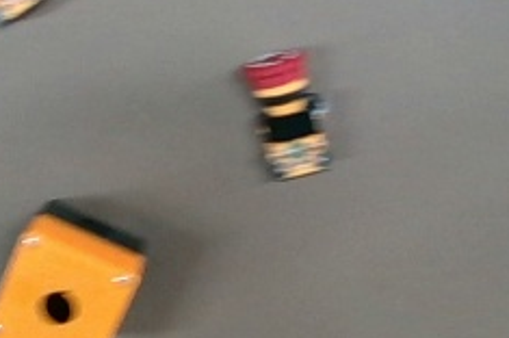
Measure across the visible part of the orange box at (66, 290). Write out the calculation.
Real span ≈ 7.5 cm
Opposite edges: (9, 266), (125, 315)
Span in the image = √((125 - 9)² + (315 - 266)²) = 126 px
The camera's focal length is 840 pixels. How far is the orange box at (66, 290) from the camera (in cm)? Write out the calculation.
Depth = focal length × real span / span in the image = 840 × 7.5 / 126 = 50.0 cm
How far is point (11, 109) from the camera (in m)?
0.546
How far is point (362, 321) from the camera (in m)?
0.562
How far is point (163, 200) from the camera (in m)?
0.553
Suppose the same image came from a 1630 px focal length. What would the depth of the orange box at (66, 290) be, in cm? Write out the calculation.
Depth = focal length × real span / span in the image = 1630 × 7.5 / 126 = 97.0 cm
